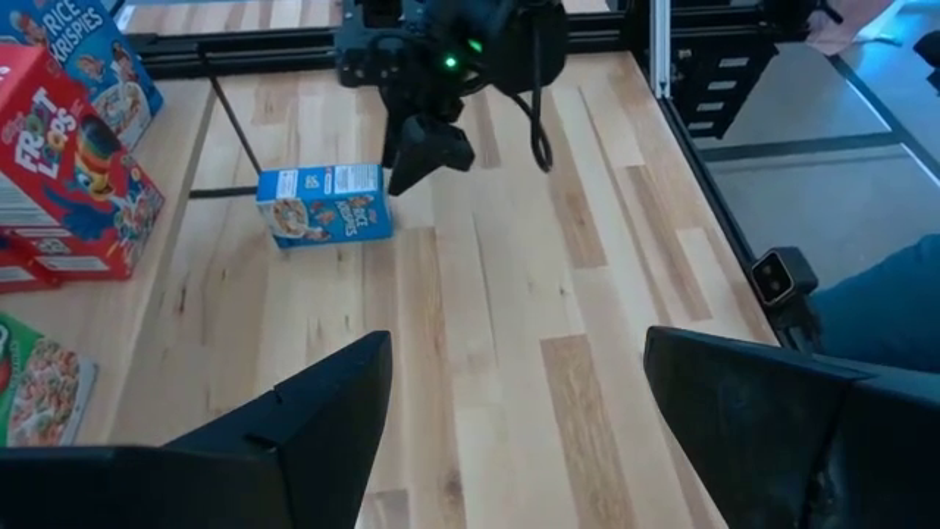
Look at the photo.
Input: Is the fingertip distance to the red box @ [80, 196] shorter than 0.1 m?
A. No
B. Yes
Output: A
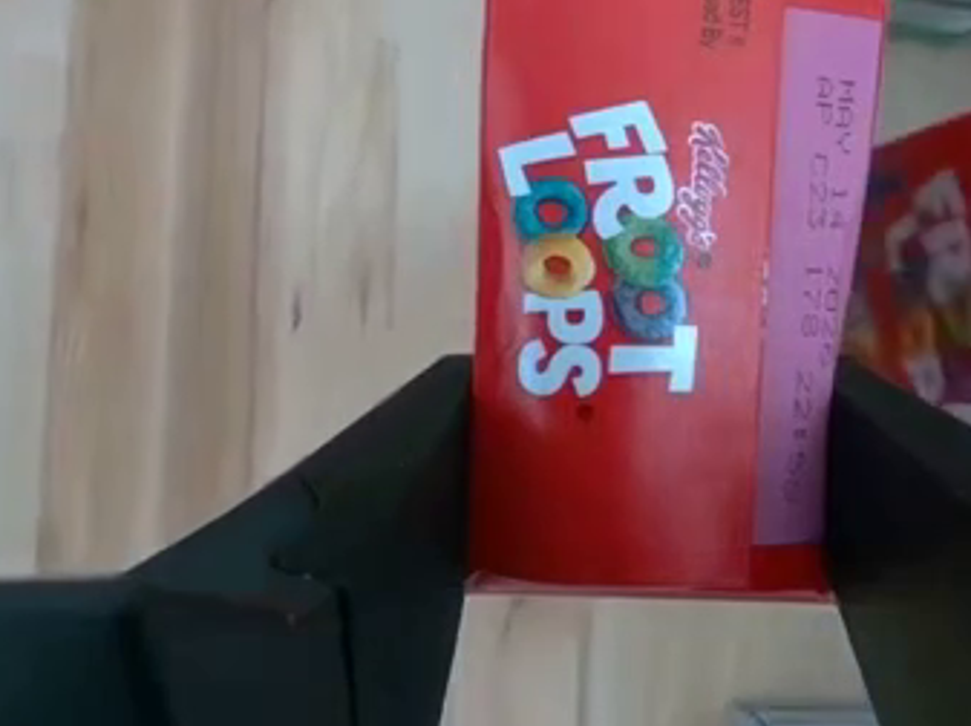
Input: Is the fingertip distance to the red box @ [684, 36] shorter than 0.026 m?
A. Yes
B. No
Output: B
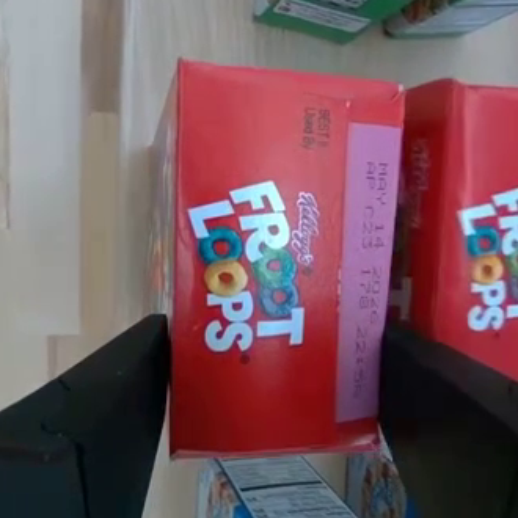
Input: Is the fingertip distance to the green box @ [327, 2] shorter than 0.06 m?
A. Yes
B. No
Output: B
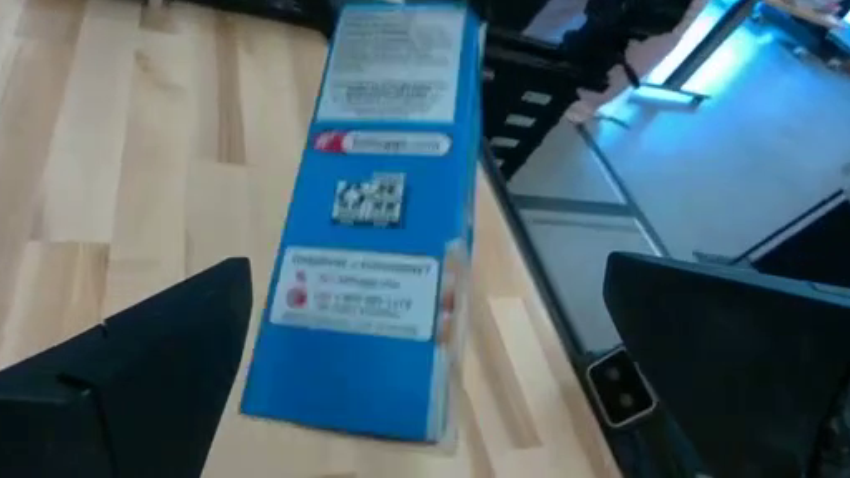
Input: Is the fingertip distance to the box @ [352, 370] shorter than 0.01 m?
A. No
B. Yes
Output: A
